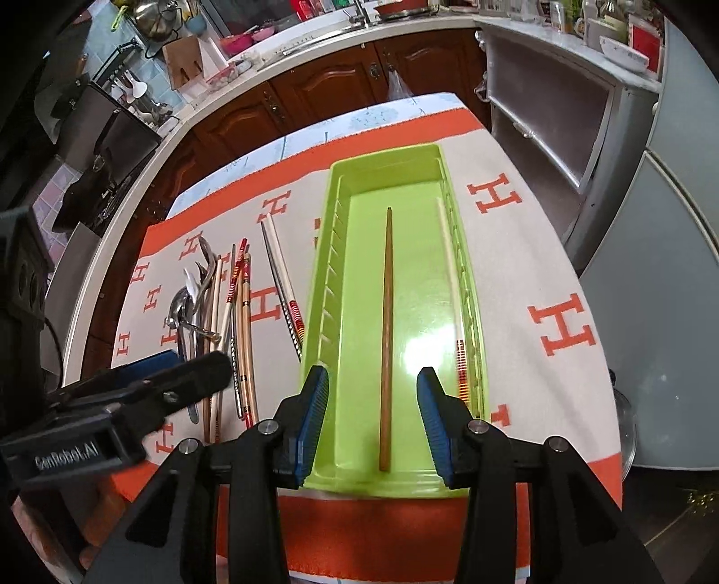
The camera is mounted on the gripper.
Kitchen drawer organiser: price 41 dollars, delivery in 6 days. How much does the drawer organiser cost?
The drawer organiser costs 41 dollars.
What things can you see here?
Chopsticks, spoons, a tray, a tablecloth, cupboards, a counter and a gripper
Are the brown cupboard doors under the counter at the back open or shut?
The brown cupboard doors are shut.
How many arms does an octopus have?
An octopus has eight arms.
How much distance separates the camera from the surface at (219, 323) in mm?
~283 millimeters.
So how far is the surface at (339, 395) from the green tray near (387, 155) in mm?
~237 millimeters.
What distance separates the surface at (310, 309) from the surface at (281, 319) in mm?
~75 millimeters.
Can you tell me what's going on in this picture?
A gripper is held over a kitchen table where a green tray holds two chopsticks, with more chopsticks and some metal cutlery lying on the cloth to the left.
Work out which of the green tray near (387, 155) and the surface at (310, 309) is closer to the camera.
The surface at (310, 309).
